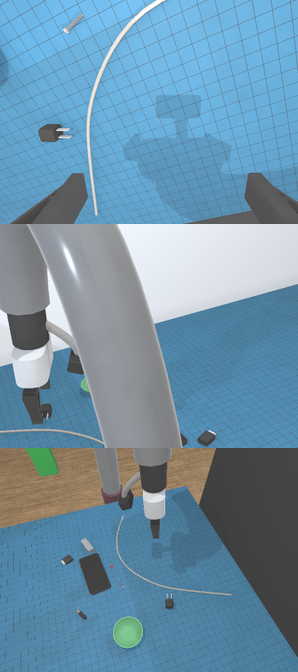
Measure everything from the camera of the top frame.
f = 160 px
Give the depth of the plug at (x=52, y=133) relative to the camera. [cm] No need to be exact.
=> 25 centimeters
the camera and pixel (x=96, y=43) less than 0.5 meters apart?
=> yes
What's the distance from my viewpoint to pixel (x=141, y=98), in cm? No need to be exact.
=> 24 centimeters
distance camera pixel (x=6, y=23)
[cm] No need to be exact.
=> 22 centimeters
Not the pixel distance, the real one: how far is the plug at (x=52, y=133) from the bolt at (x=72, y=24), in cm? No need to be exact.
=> 15 centimeters
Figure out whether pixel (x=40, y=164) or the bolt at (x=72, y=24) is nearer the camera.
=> the bolt at (x=72, y=24)
